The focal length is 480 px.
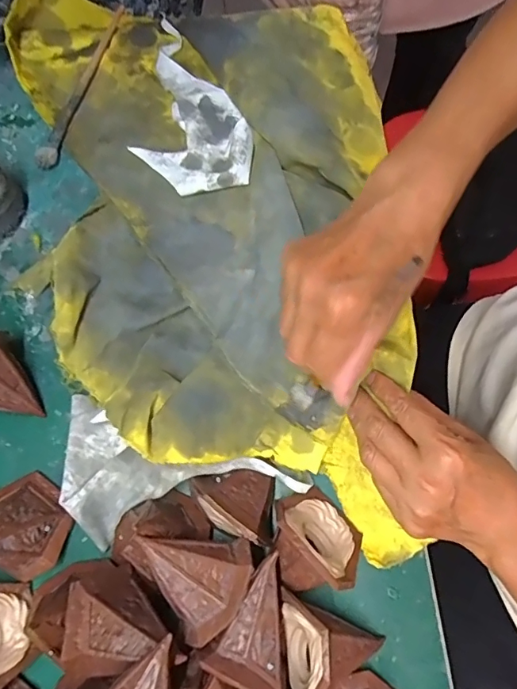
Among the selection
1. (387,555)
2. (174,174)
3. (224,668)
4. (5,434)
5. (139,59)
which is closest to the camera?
(224,668)

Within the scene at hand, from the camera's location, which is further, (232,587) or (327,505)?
(327,505)

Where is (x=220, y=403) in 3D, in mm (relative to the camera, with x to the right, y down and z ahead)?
(-27, 44, 351)

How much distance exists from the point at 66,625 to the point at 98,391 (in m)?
0.152

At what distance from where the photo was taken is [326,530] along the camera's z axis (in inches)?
12.63

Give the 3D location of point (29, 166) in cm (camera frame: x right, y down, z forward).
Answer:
(-20.2, -15.8, 43.2)

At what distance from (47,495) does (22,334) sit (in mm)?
129

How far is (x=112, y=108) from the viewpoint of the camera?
0.445 m

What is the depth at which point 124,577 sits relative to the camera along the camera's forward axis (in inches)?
12.23

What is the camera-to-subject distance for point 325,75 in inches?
17.22

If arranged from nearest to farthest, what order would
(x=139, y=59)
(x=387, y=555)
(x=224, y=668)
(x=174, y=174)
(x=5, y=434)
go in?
1. (x=224, y=668)
2. (x=387, y=555)
3. (x=5, y=434)
4. (x=174, y=174)
5. (x=139, y=59)

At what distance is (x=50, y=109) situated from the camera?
0.445 meters

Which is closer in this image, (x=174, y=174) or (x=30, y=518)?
(x=30, y=518)

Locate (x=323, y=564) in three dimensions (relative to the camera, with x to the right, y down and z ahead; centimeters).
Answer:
(3.8, 13.1, 28.2)

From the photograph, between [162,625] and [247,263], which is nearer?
[162,625]

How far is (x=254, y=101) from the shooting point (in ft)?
1.310

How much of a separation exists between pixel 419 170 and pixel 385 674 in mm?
314

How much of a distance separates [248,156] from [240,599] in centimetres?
33.0

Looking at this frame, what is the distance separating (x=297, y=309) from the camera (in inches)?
10.59

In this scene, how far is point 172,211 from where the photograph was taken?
15.91 inches

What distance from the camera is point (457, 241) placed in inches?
25.23

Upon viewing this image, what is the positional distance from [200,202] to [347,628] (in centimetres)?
33.3

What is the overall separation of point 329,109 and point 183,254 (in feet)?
0.601
